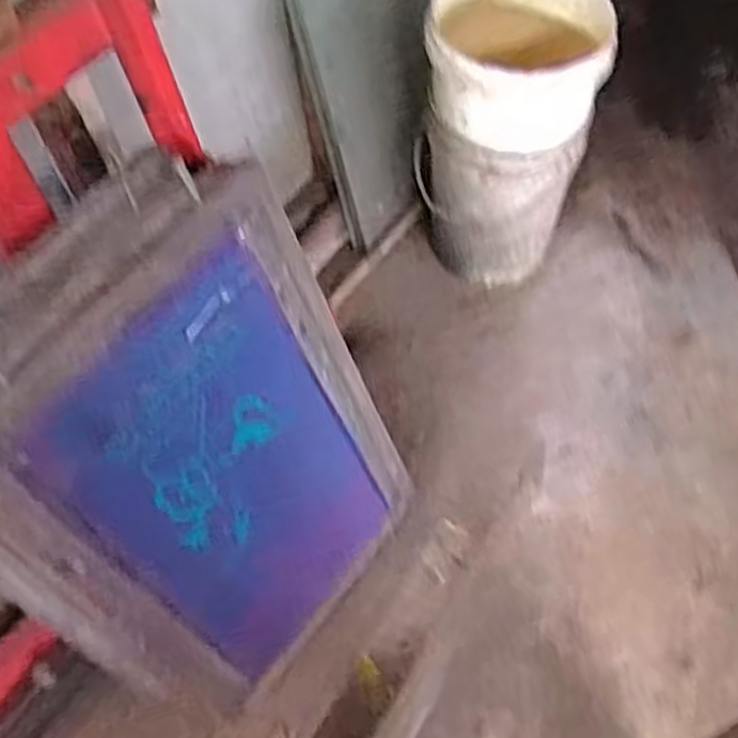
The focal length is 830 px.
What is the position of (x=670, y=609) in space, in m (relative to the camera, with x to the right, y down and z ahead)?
(0.529, 0.422, 1.384)

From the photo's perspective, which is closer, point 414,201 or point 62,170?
point 62,170

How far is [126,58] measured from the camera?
3.343 feet

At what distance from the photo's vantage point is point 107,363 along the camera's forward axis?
95.2 centimetres

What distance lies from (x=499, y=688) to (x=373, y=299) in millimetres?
875

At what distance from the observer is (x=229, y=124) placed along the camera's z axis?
1.537 metres

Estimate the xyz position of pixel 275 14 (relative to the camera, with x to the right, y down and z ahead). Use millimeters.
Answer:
(-155, -591, 1488)

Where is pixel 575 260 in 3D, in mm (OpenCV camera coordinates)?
(448, -230, 1805)

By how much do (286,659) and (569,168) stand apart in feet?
3.277

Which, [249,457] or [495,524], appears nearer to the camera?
[249,457]

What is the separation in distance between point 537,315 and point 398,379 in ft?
1.126

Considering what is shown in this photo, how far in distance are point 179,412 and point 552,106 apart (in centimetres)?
80.1

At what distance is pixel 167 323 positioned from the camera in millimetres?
995

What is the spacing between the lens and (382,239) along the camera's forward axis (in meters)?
1.840

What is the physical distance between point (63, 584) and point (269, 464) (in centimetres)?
31.7

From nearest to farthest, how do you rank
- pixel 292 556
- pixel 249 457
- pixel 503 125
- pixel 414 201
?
1. pixel 249 457
2. pixel 292 556
3. pixel 503 125
4. pixel 414 201

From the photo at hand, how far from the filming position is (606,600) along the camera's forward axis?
138.4 cm

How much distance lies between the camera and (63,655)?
1276 mm

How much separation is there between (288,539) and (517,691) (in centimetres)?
46.0

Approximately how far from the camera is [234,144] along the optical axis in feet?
5.173

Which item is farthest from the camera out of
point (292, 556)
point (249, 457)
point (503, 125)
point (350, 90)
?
point (350, 90)

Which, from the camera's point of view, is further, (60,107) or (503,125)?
(503,125)

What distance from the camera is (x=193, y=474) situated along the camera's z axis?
1078 millimetres
